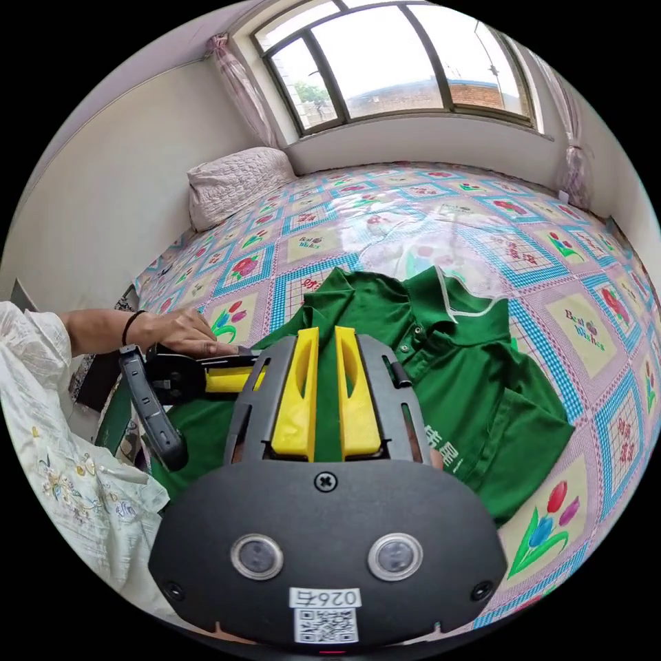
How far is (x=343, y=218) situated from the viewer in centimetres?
69.3

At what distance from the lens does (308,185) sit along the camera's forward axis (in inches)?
49.59

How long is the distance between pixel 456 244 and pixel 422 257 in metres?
0.128

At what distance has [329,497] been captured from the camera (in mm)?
41

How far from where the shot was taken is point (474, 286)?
36.2cm

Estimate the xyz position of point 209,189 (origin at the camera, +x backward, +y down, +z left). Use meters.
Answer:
(-1.197, -1.268, 1.080)

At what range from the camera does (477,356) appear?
10.72 inches

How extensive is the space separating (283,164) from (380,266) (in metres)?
1.998

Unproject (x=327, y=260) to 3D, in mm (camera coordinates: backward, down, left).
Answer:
(-546, -219, 16)

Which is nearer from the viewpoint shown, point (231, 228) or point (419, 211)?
point (419, 211)

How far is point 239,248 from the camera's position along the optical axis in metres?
0.821

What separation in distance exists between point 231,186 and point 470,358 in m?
2.032

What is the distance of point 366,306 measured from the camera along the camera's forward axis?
0.396 meters

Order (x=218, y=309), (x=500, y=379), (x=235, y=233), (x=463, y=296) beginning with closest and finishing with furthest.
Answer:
(x=500, y=379)
(x=463, y=296)
(x=218, y=309)
(x=235, y=233)

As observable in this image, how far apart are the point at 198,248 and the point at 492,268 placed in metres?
1.667

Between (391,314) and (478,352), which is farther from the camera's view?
(391,314)

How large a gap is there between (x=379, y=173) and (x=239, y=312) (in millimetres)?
1316

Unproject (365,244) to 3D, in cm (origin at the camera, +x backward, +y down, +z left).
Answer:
(-54.2, -27.1, -10.0)

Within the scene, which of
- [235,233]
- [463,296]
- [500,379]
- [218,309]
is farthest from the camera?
[235,233]

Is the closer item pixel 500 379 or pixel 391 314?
pixel 500 379

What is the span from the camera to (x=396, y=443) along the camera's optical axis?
5.9 centimetres

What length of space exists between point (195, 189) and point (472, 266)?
81.39 inches

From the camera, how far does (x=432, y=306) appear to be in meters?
0.351
